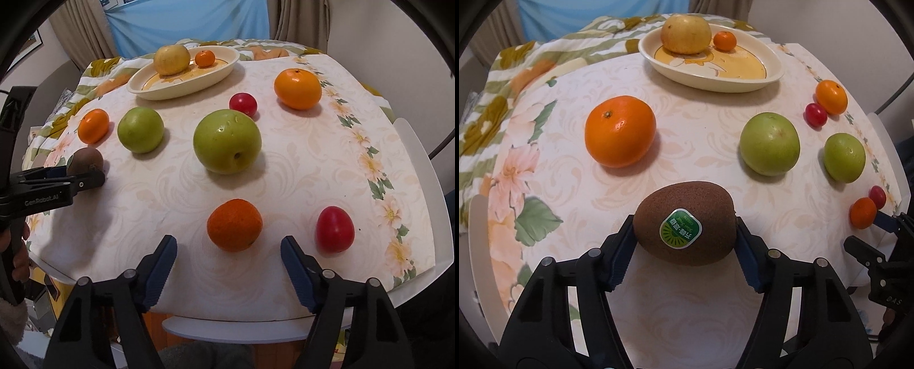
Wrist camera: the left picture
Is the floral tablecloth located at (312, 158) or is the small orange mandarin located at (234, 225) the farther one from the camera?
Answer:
the floral tablecloth
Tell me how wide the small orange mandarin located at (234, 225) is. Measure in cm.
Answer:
about 3.1 centimeters
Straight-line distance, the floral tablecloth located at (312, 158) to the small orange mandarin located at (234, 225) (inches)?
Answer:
about 4.2 inches
